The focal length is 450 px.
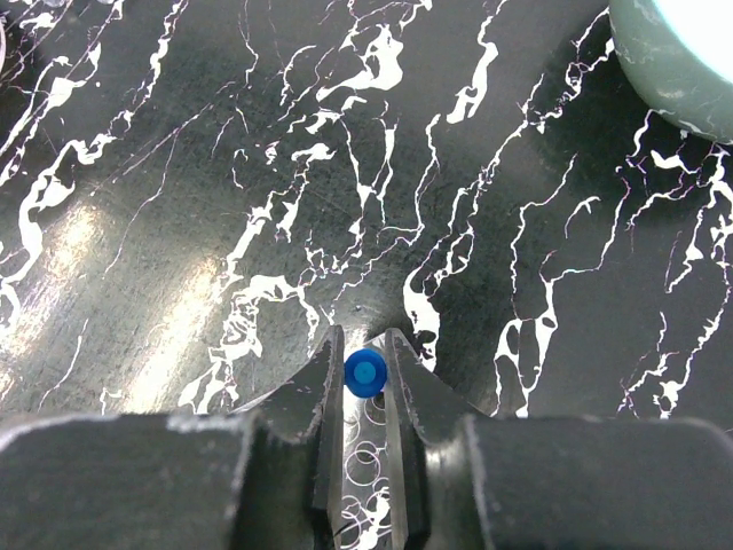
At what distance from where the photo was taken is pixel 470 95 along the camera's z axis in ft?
0.804

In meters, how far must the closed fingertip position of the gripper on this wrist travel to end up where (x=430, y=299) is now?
0.089

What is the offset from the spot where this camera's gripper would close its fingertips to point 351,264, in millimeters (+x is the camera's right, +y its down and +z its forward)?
(-9, -28, 87)

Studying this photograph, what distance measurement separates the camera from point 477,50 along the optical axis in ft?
0.815

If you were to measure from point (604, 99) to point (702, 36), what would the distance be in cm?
7.5

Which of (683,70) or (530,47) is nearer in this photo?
(683,70)

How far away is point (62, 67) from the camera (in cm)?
26.2

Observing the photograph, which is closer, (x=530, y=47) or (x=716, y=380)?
(x=716, y=380)

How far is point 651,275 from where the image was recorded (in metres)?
0.226

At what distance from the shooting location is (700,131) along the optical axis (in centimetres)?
20.1

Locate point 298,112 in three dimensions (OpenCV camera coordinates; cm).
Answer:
(-4.1, -9.3, 24.9)

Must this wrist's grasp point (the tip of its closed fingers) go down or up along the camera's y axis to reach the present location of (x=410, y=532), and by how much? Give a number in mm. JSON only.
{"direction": "down", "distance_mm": 20}

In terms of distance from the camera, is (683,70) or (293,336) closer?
(683,70)

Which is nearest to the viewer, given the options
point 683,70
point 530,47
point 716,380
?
point 683,70

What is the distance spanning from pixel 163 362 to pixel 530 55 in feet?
0.852

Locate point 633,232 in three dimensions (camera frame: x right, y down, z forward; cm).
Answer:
(13.6, -2.5, 23.0)

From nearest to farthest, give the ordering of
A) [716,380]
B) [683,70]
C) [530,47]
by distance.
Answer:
[683,70], [716,380], [530,47]

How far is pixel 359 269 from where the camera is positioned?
0.236 m

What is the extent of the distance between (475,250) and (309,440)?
188 millimetres

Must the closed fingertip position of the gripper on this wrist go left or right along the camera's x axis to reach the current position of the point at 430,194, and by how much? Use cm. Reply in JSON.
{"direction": "right", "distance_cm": 3.3}

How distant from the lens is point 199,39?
0.259 meters

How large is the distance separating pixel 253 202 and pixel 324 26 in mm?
110

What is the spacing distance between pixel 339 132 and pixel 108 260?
14.5cm

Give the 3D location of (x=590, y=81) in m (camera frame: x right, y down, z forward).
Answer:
(0.120, -0.108, 0.242)

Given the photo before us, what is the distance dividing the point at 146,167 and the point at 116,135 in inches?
1.09

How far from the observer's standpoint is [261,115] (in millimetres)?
251

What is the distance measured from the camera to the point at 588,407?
0.721 ft
